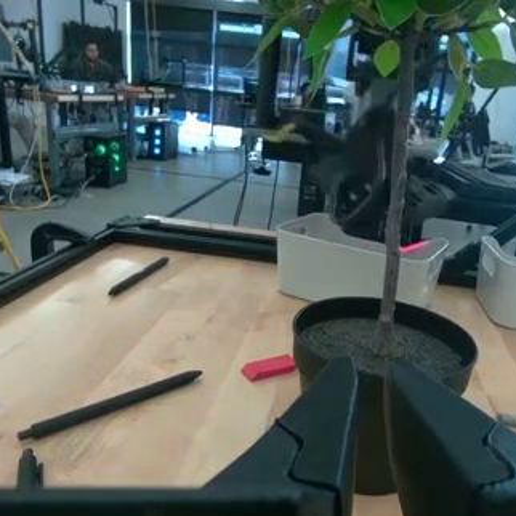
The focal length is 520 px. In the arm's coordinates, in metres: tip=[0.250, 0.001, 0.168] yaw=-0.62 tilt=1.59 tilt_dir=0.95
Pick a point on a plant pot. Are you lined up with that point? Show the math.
Plant pot: at (343, 313)
Going straight down, the gripper lands: below the image
Gap right in the image ≈ 0.014 m
Gap up in the image ≈ 0.271 m
Image right, in the arm's axes = (cos(yaw), sin(yaw)) = (cos(-0.62), sin(-0.62)) = (0.814, -0.581)
Image up, in the arm's axes = (-sin(yaw), cos(yaw)) = (0.581, 0.814)
Move = gap right * image right + gap up * image up = 0.014 * (0.814, -0.581) + 0.271 * (0.581, 0.814) = (0.169, 0.212) m
New position = tip + move = (0.250, 0.001) + (0.169, 0.212) = (0.419, 0.213) m
Length of the move = sqrt(0.169^2 + 0.212^2) = 0.271 m
Lined up (within 0.02 m)? 0.271 >= 0.02, so no
